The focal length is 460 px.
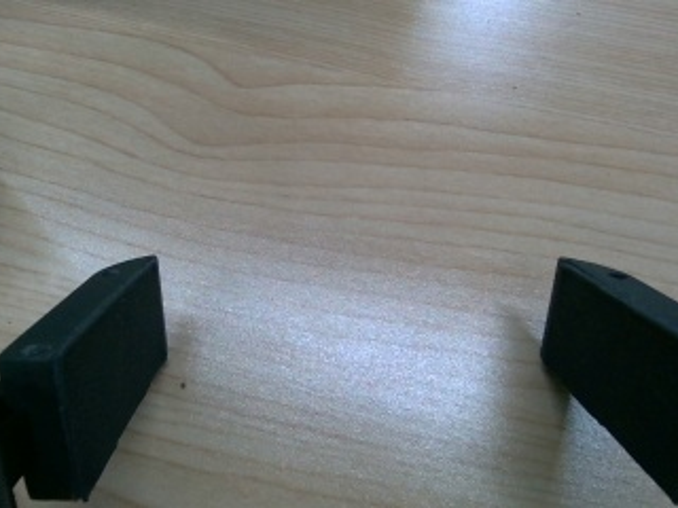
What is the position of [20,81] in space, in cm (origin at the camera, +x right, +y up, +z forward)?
(-9.9, 5.4, 13.6)

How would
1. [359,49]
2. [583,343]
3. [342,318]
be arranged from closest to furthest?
[583,343] < [342,318] < [359,49]

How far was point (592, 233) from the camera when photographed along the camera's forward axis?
0.12 metres

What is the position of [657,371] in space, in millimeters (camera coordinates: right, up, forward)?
(44, -16, 66)

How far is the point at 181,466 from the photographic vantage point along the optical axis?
0.09 meters

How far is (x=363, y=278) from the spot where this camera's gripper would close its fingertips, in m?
0.004

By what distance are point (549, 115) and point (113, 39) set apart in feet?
0.46

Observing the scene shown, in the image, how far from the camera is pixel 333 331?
104mm

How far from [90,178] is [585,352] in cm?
12.2

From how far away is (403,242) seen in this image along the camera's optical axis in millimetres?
116

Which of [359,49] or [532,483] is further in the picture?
[359,49]

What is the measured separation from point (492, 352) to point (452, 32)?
0.11 metres

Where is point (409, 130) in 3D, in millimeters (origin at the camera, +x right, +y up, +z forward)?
(20, 36, 133)

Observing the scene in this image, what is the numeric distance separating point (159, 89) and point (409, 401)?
0.372 feet

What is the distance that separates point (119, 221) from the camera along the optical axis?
0.12 meters

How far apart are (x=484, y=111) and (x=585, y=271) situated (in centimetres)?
7.2

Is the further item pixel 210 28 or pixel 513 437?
pixel 210 28

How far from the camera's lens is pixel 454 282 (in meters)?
0.11

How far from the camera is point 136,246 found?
11.2cm

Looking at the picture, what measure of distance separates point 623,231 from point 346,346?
7.8 cm

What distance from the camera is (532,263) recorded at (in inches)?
4.54

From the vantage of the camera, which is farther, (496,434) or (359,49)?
(359,49)

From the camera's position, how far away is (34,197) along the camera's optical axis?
11.7 centimetres

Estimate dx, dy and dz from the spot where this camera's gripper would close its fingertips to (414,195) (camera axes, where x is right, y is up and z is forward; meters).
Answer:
(0.017, 0.022, 0.010)

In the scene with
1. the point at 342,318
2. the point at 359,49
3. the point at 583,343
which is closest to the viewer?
the point at 583,343

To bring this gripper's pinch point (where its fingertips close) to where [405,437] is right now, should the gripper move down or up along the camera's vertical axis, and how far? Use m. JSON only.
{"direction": "down", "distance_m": 0.031}

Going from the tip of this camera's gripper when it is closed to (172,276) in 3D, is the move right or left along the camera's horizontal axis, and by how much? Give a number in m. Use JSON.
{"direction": "left", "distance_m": 0.042}
